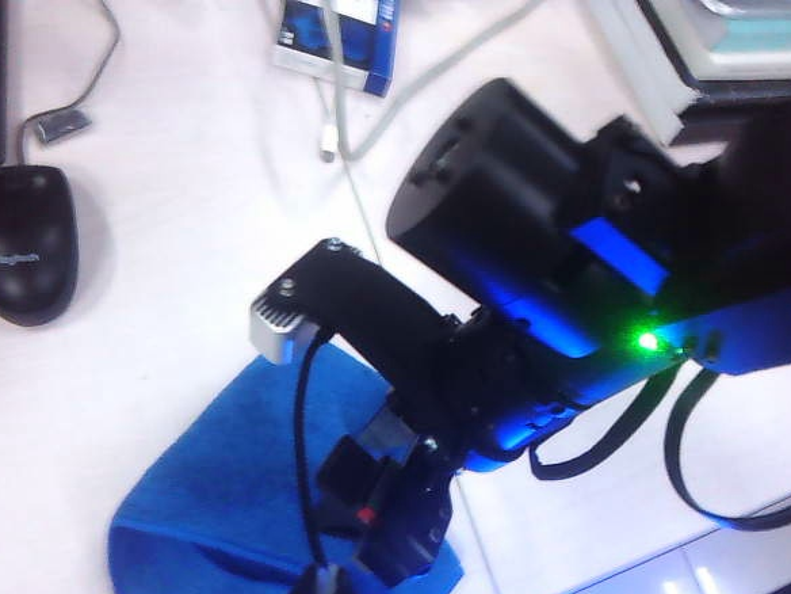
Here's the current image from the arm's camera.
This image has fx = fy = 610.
the blue rag @ (209, 552) left/right of gripper: Left.
the black mouse @ (19, 240) along-axis offset from the gripper tips: 27.7 centimetres.
the blue rag @ (209, 552) forward separation from fingertips along the gripper's pointing direction: 17.7 centimetres.
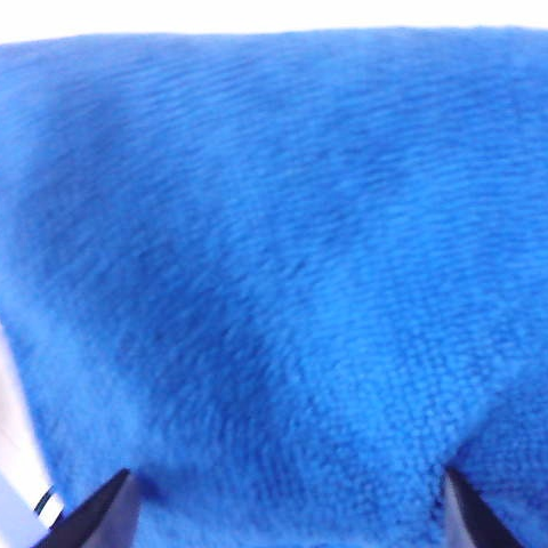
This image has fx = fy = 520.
the fuzzy blue rag @ (304, 271) along-axis offset from the gripper tips: 2.3 centimetres.
